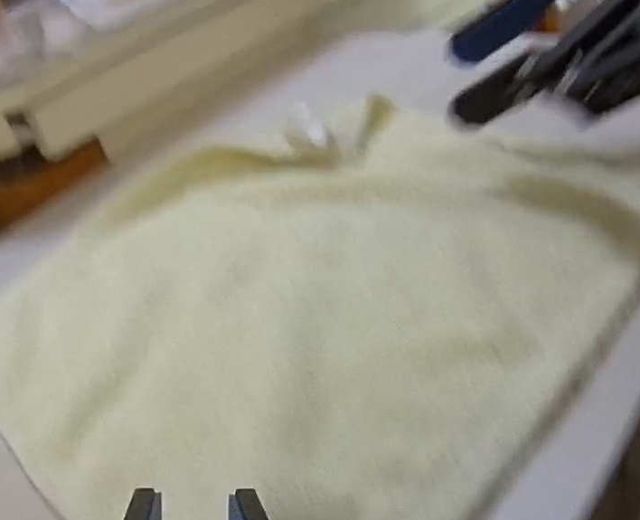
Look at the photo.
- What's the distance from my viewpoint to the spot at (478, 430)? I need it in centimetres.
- 18.8cm.
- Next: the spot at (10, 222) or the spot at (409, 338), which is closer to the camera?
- The spot at (409, 338).
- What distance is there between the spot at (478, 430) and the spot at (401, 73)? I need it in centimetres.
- 32.0cm.
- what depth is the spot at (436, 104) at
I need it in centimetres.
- 39.8cm.
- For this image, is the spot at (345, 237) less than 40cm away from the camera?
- Yes.
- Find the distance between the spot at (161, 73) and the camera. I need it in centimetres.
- 47.2cm.
